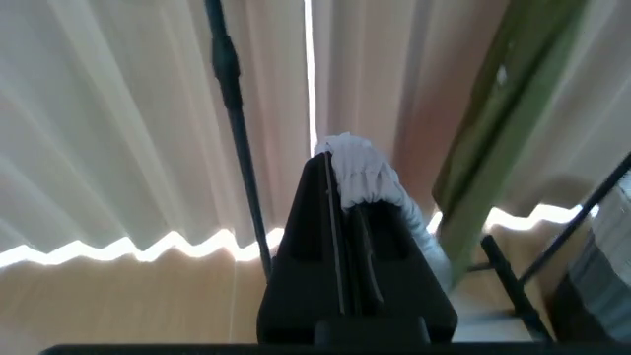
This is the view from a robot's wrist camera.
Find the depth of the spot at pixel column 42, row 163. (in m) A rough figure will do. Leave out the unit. 0.81
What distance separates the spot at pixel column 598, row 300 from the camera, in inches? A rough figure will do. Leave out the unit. 32
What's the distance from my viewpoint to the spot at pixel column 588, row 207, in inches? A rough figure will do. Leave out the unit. 33
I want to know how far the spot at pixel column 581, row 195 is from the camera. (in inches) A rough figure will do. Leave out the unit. 41
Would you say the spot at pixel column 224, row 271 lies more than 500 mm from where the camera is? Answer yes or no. Yes
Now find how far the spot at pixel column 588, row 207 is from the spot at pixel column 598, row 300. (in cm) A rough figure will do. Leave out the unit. 24
